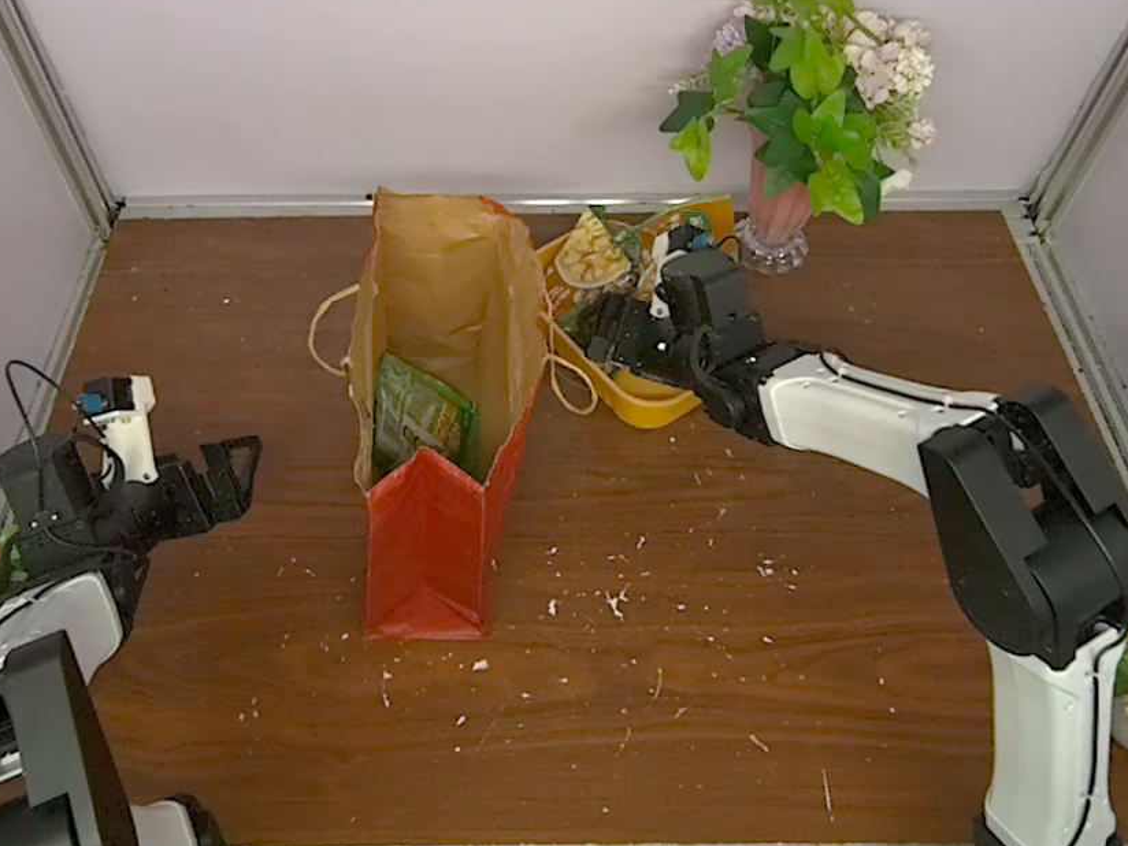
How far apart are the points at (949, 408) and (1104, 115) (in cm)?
71.7
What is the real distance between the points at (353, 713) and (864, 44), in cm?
76.4
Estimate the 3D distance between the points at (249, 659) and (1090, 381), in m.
0.92
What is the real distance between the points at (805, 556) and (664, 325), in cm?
26.7
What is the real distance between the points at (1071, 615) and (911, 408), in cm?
14.0
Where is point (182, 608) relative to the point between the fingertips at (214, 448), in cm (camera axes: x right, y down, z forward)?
-3.4, 15.2, 1.3
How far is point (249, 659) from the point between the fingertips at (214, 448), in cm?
19.0
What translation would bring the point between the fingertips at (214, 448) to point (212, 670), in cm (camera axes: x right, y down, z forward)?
1.0, 19.1, -3.6
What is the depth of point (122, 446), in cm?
81.5
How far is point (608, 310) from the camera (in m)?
0.91
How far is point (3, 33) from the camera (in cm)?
103.9
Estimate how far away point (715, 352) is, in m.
0.79
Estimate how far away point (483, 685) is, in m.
0.87
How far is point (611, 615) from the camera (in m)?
0.91
